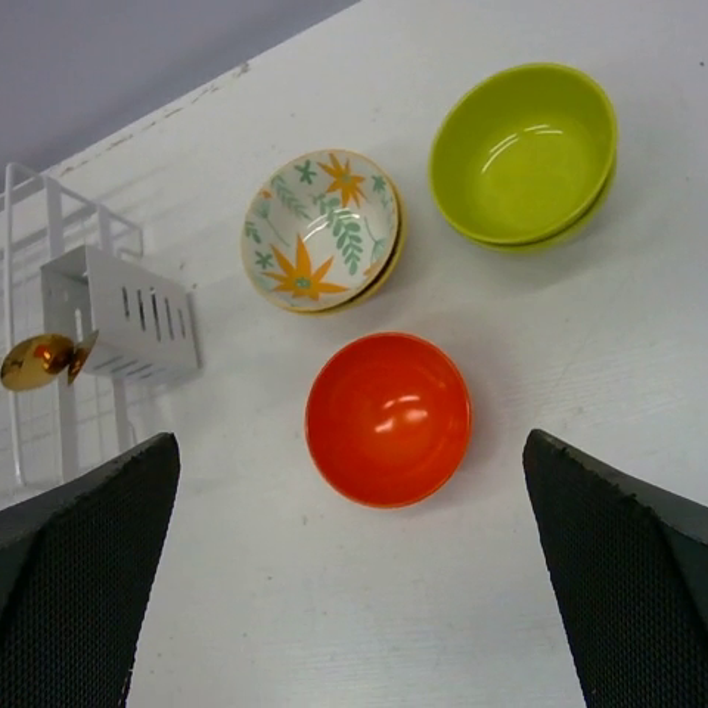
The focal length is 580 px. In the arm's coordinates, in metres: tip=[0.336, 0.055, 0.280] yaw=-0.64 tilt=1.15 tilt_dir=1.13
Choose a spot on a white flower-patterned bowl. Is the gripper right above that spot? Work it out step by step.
White flower-patterned bowl: at (320, 224)
Going straight down, the gripper lands at: (518, 475)
Offset right in the image ≈ -0.136 m
Offset up in the image ≈ 0.194 m
Image right, in the arm's axes = (cos(yaw), sin(yaw)) = (cos(-0.64), sin(-0.64)) = (0.802, -0.597)
Image up, in the arm's axes = (-sin(yaw), cos(yaw)) = (0.597, 0.802)
Move = offset right · image right + offset up · image up = -0.136 · (0.802, -0.597) + 0.194 · (0.597, 0.802) = (0.007, 0.237) m
Goal = tip + move = (0.336, 0.055) + (0.007, 0.237) = (0.343, 0.292) m
Distance to move = √(0.007² + 0.237²) = 0.237 m
Lined up (within 0.02 m)? 0.237 ≥ 0.02, so no
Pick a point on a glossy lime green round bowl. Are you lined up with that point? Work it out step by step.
Glossy lime green round bowl: at (524, 154)
Going straight down, the gripper lands at: (518, 475)
Offset right in the image ≈ 0.023 m
Offset up in the image ≈ 0.213 m
Image right, in the arm's axes = (cos(yaw), sin(yaw)) = (cos(-0.64), sin(-0.64)) = (0.802, -0.597)
Image up, in the arm's axes = (-sin(yaw), cos(yaw)) = (0.597, 0.802)
Move = offset right · image right + offset up · image up = 0.023 · (0.802, -0.597) + 0.213 · (0.597, 0.802) = (0.146, 0.157) m
Goal = tip + move = (0.336, 0.055) + (0.146, 0.157) = (0.482, 0.212) m
Distance to move = √(0.146² + 0.157²) = 0.214 m
Lined up (within 0.02 m)? 0.214 ≥ 0.02, so no
